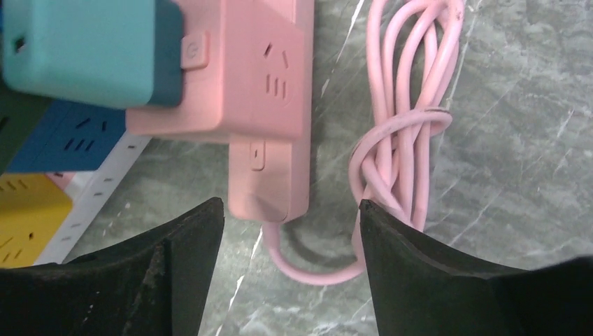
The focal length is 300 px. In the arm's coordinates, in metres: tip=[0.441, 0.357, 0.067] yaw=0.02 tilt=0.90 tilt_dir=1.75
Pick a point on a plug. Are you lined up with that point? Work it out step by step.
Plug: at (93, 52)
Where the gripper would land, going straight down: (302, 199)
Error right in the picture: about -0.043 m
Error up in the picture: about 0.051 m
Picture right, in the arm's axes = (cos(yaw), sin(yaw)) = (cos(0.02), sin(0.02)) = (1.000, 0.020)
Picture up, in the arm's axes = (-sin(yaw), cos(yaw)) = (-0.020, 1.000)
Move = error right * picture right + error up * picture up = -0.043 * (1.000, 0.020) + 0.051 * (-0.020, 1.000) = (-0.044, 0.050) m
New position = tip + move = (0.441, 0.357) + (-0.044, 0.050) = (0.397, 0.407) m
Length of the move = sqrt((-0.044)^2 + 0.050^2) = 0.067 m
Lined up (within 0.02 m)? 0.067 >= 0.02, so no
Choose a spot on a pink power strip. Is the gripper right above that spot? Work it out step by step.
Pink power strip: at (243, 108)
Where the gripper would land, going straight down: (302, 199)
Error right in the picture: about -0.011 m
Error up in the picture: about 0.040 m
Picture right, in the arm's axes = (cos(yaw), sin(yaw)) = (cos(0.02), sin(0.02)) = (1.000, 0.020)
Picture up, in the arm's axes = (-sin(yaw), cos(yaw)) = (-0.020, 1.000)
Move = error right * picture right + error up * picture up = -0.011 * (1.000, 0.020) + 0.040 * (-0.020, 1.000) = (-0.012, 0.040) m
New position = tip + move = (0.441, 0.357) + (-0.012, 0.040) = (0.429, 0.397) m
Length of the move = sqrt((-0.012)^2 + 0.040^2) = 0.042 m
Lined up (within 0.02 m)? 0.042 >= 0.02, so no
